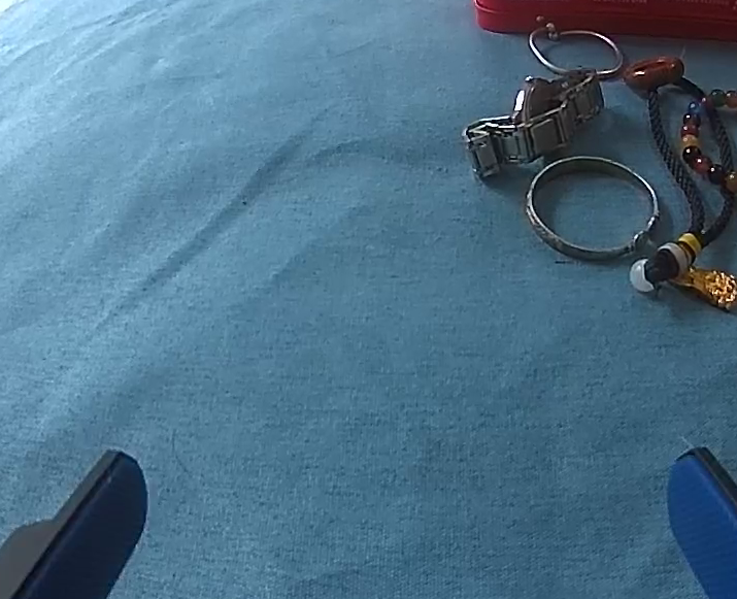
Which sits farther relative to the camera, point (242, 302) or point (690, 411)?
point (242, 302)

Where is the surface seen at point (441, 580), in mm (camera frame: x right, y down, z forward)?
(17, 67, 140)

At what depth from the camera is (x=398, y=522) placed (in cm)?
15.1

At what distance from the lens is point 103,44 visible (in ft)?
1.19

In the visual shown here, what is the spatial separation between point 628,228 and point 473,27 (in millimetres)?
162

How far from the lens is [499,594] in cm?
13.6

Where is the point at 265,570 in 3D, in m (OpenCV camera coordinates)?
(-0.026, 0.068, 0.147)

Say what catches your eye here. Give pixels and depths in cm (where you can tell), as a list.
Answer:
- silver bangle (592,205)
- gold pendant (719,290): 17.8 cm
- blue tablecloth (198,278): 21.3 cm
- metal watch (533,122): 22.1 cm

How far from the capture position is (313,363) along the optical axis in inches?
7.28

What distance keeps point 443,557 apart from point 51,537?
9.5 cm

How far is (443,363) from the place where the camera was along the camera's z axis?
0.588ft

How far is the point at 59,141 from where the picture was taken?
287 millimetres

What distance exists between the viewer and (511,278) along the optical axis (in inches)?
7.73

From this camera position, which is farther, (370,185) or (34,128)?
(34,128)

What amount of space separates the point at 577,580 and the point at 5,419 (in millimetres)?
180

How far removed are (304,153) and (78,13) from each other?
0.31m

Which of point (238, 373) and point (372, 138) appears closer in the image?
point (238, 373)

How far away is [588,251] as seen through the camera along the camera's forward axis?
0.20 meters
